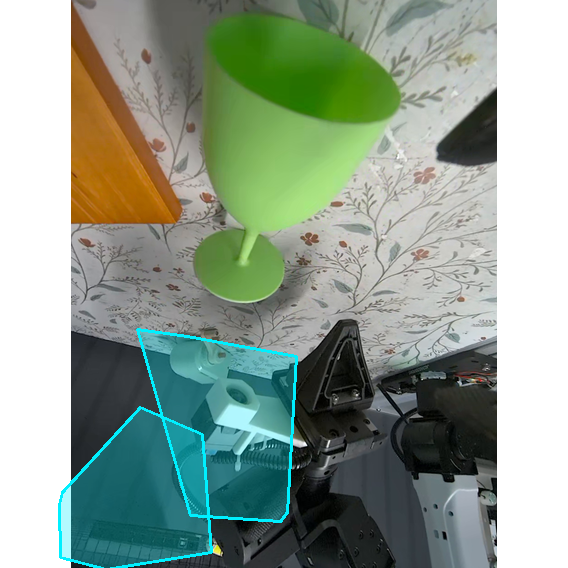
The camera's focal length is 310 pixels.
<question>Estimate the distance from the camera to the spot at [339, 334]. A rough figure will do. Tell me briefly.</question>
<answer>Approximately 26 cm.</answer>
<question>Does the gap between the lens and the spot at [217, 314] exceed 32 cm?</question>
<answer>Yes.</answer>
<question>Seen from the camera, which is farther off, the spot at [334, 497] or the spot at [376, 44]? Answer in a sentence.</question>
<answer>My answer is the spot at [334, 497].</answer>
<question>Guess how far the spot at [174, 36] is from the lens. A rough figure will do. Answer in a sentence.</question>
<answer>I'd say 16 cm.</answer>
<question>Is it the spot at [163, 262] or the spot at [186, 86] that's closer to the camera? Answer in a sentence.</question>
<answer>The spot at [186, 86] is nearer the lens.</answer>
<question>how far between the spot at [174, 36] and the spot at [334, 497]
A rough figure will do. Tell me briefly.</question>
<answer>Around 40 cm.</answer>
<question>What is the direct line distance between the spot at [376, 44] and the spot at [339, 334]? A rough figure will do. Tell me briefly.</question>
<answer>approx 19 cm</answer>
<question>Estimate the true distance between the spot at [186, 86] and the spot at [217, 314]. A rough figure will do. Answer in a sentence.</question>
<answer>The distance is about 31 cm.</answer>
